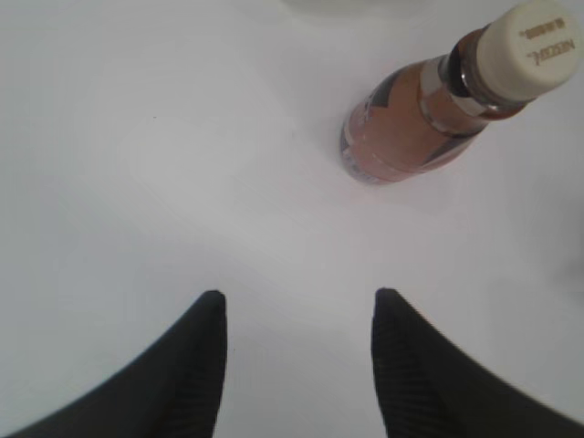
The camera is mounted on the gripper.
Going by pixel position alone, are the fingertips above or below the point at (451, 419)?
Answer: above
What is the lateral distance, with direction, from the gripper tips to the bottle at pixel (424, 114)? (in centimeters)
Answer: 5.6 centimeters to the right
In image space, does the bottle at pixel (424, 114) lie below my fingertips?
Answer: no
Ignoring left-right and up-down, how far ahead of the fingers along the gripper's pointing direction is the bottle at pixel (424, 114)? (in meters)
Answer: 0.101 meters
